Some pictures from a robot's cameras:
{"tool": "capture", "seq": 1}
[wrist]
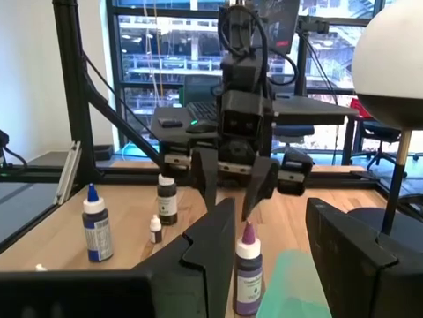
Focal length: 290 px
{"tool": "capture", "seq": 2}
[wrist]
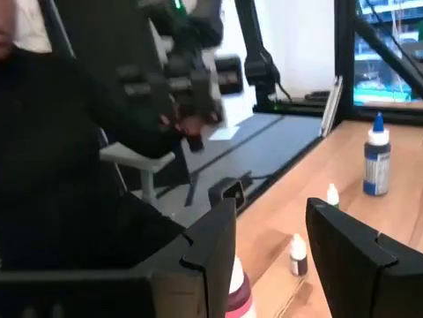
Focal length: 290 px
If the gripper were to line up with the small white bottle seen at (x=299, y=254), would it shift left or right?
right
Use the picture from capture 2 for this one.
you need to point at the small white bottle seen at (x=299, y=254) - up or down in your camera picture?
down
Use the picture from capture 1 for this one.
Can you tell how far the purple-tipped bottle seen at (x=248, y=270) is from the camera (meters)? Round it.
0.32
